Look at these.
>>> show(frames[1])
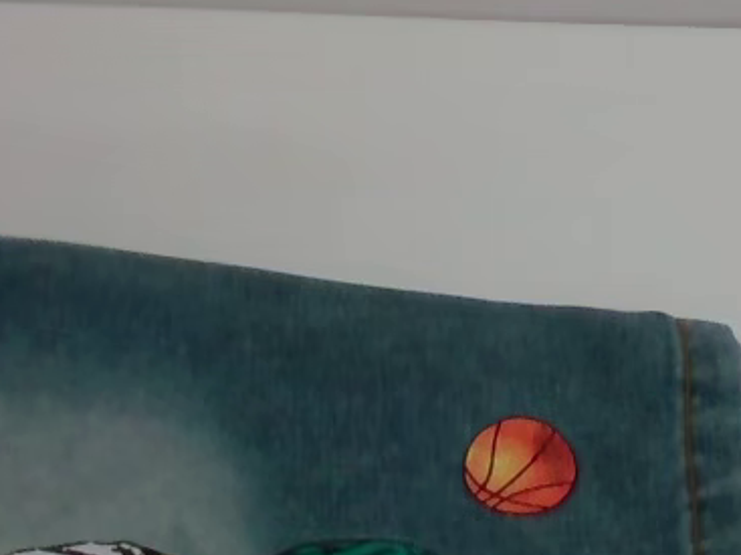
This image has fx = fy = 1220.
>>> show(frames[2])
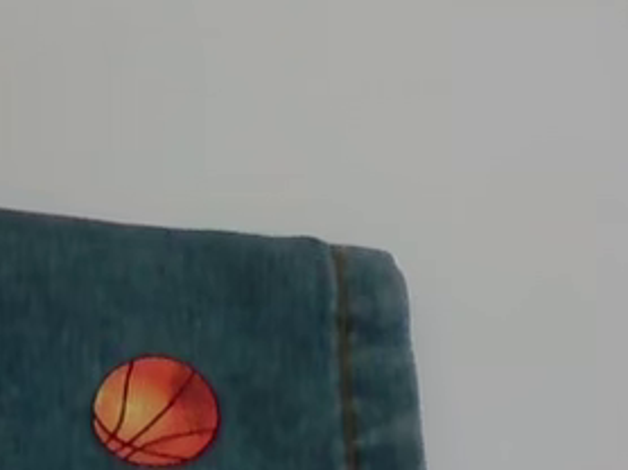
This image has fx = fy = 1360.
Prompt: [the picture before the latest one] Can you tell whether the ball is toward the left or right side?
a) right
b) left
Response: a

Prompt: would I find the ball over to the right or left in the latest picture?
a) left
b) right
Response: a

